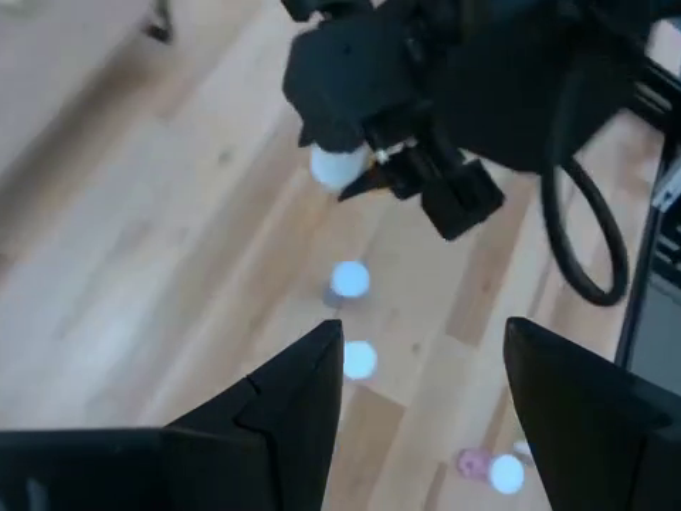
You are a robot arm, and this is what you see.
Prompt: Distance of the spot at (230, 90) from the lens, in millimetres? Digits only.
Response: 424

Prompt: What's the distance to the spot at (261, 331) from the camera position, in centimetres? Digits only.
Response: 37.2

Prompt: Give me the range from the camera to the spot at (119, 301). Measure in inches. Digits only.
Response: 14.0

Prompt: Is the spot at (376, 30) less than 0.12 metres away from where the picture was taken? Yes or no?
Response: No.

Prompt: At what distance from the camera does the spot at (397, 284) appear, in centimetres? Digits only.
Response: 40.9

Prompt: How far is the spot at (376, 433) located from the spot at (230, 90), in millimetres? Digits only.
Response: 324

